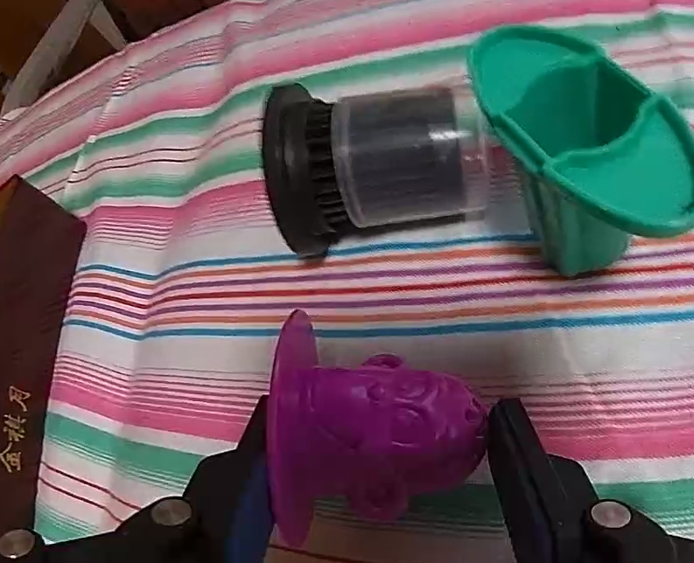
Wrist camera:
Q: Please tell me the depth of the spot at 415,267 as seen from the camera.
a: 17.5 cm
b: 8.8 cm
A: a
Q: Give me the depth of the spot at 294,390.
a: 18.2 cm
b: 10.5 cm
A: b
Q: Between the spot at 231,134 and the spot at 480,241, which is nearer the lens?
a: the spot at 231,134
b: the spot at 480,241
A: b
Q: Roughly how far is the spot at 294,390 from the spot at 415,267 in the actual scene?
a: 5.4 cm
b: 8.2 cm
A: b
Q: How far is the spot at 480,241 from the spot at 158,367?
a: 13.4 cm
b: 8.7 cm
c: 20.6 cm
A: a
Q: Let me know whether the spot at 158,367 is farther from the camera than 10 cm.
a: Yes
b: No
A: a
